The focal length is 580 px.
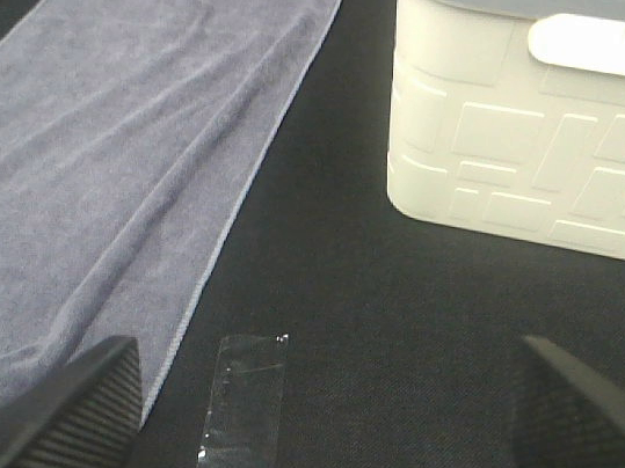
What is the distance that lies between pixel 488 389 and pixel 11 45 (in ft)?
1.758

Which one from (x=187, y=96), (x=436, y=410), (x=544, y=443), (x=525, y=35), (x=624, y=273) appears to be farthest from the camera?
(x=187, y=96)

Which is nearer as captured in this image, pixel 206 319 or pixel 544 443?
pixel 544 443

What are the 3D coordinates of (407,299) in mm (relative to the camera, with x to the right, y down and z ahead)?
(67, 46, 405)

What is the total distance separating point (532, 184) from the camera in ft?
1.270

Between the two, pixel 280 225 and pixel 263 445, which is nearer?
pixel 263 445

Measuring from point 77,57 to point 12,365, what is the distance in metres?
0.324

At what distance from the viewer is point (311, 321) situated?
0.393 meters

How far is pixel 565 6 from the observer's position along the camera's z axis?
0.923 ft

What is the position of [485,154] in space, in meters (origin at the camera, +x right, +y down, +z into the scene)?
(0.113, -0.052, 0.376)

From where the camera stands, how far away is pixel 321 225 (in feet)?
1.460

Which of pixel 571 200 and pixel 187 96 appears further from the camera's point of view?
pixel 187 96

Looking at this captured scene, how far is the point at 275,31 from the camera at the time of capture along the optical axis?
0.603 meters

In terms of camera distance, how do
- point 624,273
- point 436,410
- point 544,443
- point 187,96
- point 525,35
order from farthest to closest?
1. point 187,96
2. point 624,273
3. point 436,410
4. point 525,35
5. point 544,443

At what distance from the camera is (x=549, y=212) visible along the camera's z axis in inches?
15.92

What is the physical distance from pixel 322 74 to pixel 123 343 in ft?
1.585

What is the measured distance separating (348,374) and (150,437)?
124mm

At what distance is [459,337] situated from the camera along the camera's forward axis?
0.388m

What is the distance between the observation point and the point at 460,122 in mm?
360

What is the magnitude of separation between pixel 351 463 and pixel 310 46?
409 millimetres

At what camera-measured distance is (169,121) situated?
514 mm

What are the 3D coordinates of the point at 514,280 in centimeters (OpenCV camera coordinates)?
(14.5, 3.4, 41.6)

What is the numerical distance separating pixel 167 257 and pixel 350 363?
15.4cm
